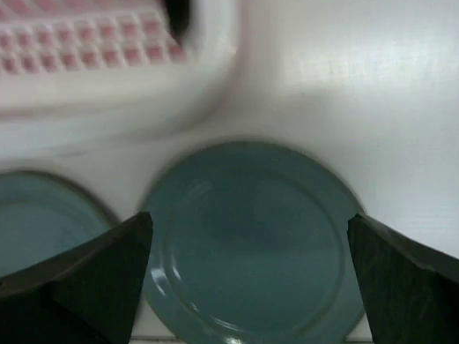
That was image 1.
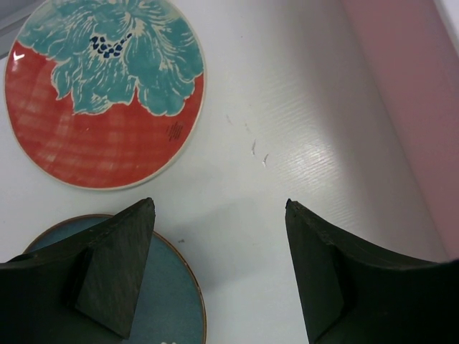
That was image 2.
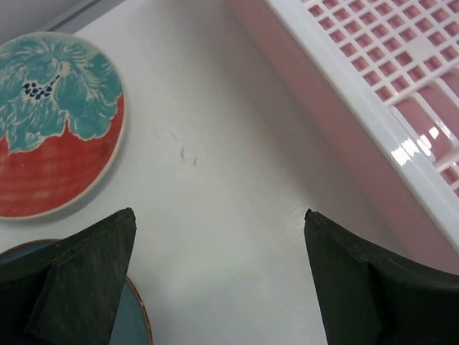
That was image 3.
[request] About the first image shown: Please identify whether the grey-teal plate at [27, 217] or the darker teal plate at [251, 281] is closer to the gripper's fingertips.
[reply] the darker teal plate
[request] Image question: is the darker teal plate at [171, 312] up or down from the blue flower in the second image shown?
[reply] down
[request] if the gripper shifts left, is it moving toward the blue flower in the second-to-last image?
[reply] yes
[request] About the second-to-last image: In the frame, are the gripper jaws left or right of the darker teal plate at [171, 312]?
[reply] right
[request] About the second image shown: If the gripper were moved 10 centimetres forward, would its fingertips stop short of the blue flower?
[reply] yes
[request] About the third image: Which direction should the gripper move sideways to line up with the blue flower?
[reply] left
